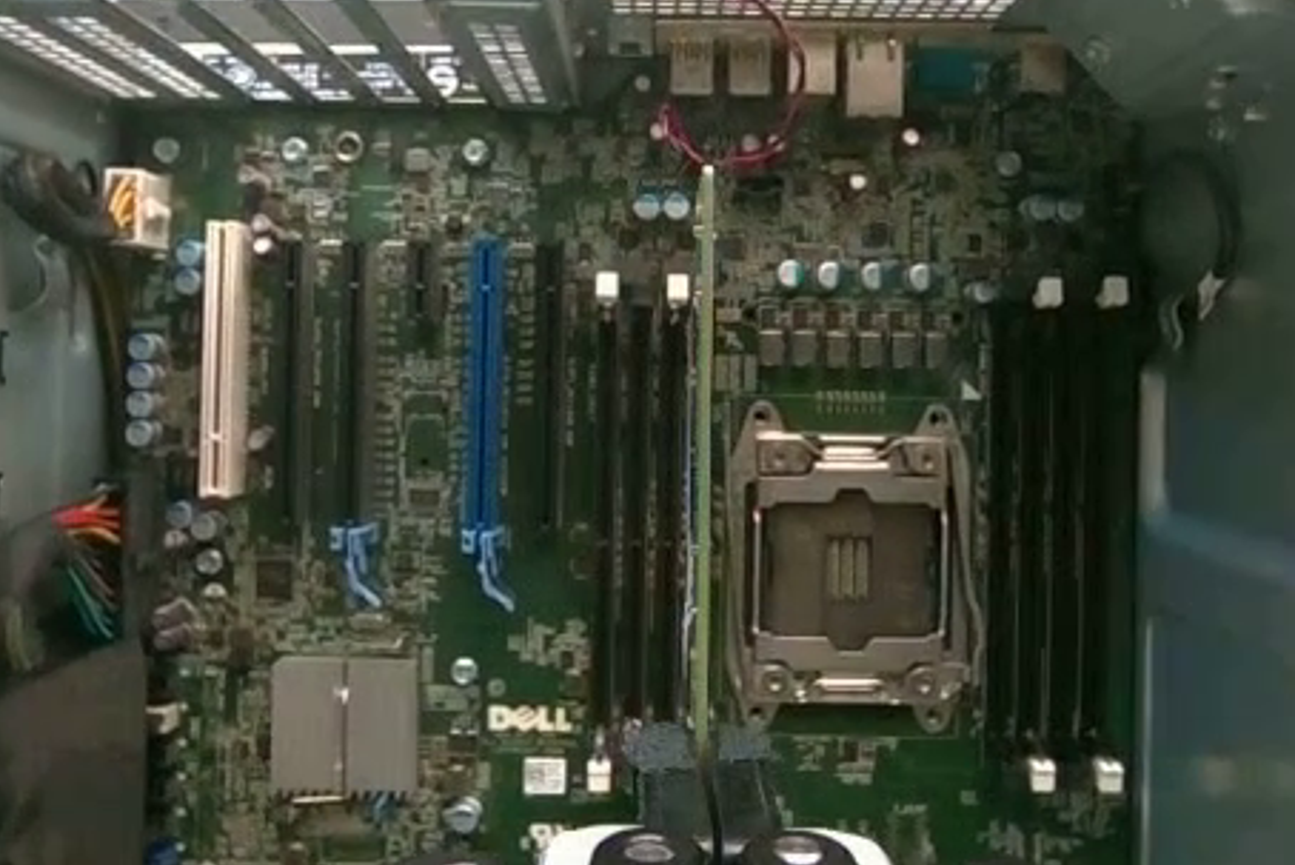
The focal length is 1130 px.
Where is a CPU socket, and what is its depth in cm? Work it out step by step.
Location: (851, 578)
Edges: (850, 702), (854, 434)
Apparent size = sqrt((854 - 850)^2 + (702 - 434)^2) = 268 px
Physical size: about 8.4 cm
Distance = focal length * physical size / apparent size = 1130 * 8.4 / 268 = 35.4 cm
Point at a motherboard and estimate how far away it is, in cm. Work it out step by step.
Location: (583, 441)
Edges: (167, 521), (1129, 457)
Apparent size = sqrt((1129 - 167)^2 + (521 - 457)^2) = 964 px
Physical size: about 30.5 cm
Distance = focal length * physical size / apparent size = 1130 * 30.5 / 964 = 35.8 cm
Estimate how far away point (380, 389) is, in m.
0.361
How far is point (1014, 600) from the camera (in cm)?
35.4
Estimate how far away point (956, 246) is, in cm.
36.0
